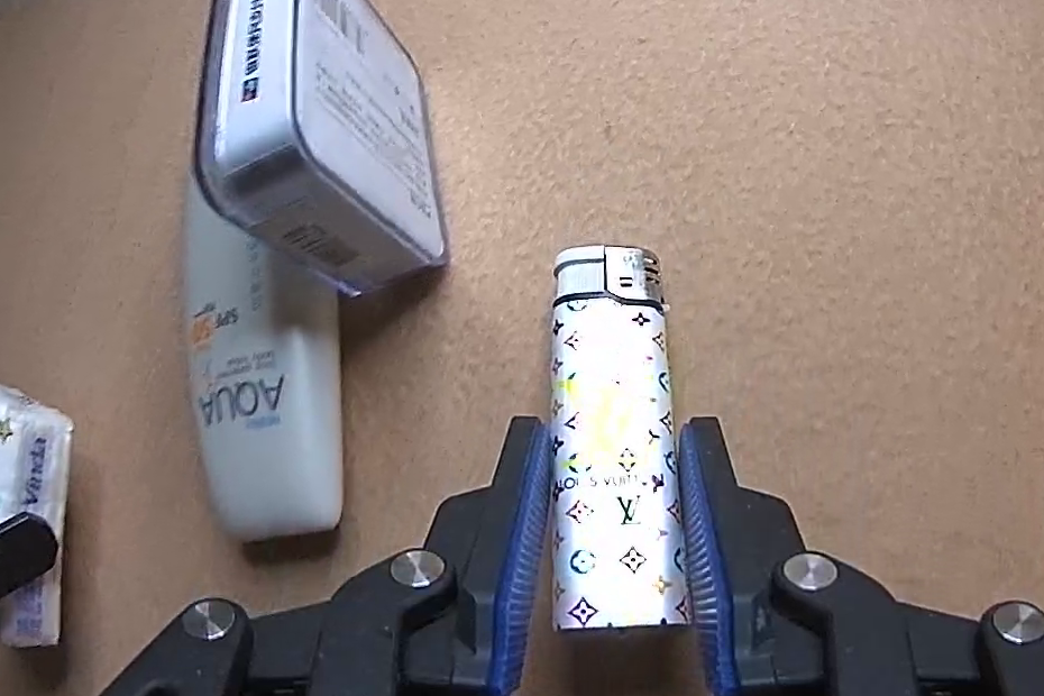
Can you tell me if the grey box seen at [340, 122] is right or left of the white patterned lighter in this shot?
Left

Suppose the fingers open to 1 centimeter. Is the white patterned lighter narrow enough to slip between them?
No

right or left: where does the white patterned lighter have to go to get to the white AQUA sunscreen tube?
Left

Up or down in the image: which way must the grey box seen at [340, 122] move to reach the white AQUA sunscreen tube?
Down

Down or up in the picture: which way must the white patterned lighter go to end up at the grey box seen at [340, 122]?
Up

